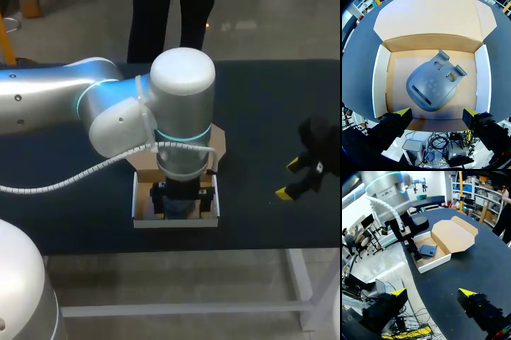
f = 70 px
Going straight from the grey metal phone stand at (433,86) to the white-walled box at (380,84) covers 0.11 m.
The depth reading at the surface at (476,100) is 0.12 m.
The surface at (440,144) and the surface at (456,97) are 0.97 m apart.
